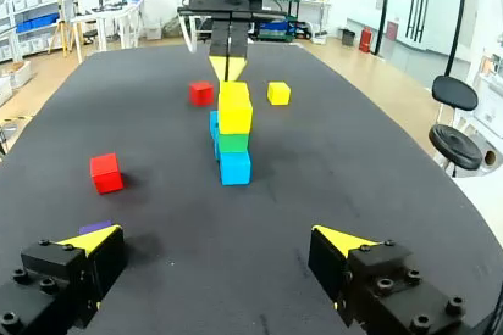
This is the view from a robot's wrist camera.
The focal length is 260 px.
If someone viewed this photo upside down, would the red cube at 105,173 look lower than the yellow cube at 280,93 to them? no
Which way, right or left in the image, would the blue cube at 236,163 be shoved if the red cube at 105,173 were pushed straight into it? right
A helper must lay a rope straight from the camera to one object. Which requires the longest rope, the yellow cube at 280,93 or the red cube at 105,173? the yellow cube
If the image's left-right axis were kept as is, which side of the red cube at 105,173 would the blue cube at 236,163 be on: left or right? right
